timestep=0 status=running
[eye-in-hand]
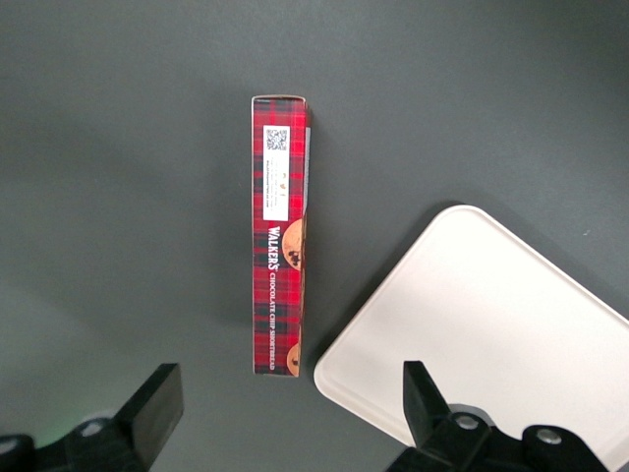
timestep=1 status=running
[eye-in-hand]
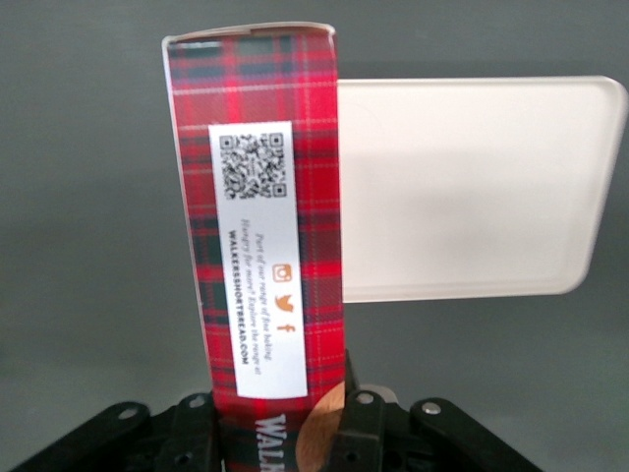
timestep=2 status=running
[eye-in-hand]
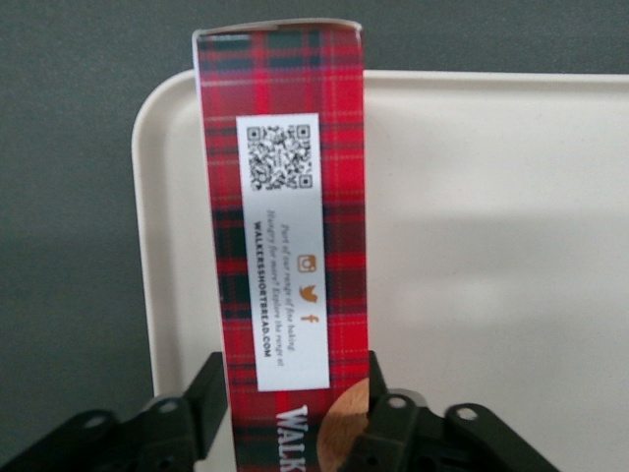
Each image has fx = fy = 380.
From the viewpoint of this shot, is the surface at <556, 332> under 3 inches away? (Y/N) N
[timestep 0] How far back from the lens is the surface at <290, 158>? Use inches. 11
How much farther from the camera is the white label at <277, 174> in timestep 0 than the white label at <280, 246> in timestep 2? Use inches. 7
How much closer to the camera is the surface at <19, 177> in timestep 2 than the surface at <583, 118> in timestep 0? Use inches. 7
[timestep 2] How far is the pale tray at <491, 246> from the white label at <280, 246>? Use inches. 5
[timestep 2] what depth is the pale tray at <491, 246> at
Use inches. 7
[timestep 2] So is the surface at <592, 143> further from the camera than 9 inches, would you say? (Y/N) N
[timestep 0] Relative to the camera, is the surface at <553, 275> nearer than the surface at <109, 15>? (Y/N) N
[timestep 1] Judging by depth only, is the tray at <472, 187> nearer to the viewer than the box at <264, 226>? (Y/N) N
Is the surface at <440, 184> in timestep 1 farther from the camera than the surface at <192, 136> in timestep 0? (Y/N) Y
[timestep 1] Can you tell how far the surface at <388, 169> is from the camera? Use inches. 17
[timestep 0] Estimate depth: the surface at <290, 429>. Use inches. 18
